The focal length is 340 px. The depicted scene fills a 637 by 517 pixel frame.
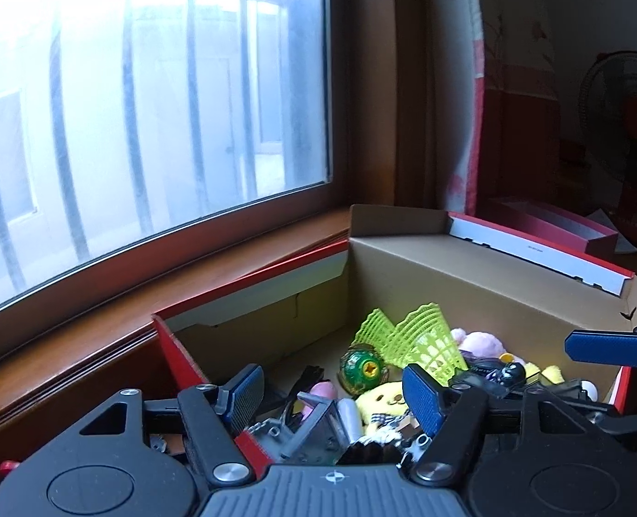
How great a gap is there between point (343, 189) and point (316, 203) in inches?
2.99

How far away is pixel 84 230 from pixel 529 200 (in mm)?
907

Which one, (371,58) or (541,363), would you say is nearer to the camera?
(541,363)

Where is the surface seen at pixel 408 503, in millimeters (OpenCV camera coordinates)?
(14, 40, 45)

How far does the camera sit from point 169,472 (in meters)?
0.05

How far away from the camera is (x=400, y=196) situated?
0.62 m

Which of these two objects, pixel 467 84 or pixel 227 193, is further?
pixel 227 193

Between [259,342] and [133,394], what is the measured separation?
0.27m

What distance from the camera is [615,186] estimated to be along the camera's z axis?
81.2 centimetres

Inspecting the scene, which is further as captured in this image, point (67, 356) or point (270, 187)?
point (270, 187)

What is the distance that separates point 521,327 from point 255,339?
0.26 meters

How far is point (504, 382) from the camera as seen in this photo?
20.8 cm

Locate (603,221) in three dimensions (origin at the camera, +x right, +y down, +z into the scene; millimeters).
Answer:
(816, -129, 741)

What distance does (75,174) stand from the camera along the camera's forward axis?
0.40m

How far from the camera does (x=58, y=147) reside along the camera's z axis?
1.215 feet

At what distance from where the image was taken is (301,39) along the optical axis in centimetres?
59.1

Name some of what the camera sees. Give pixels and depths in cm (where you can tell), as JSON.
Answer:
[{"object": "pink plush", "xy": [479, 343], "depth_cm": 27.5}, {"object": "red cardboard box", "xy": [466, 277], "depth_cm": 31.2}, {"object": "standing fan", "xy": [636, 125]}, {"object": "wooden window sill", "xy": [152, 295]}, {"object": "yellow plush", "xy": [380, 408], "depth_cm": 26.7}]

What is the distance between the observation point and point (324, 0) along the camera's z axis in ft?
1.60
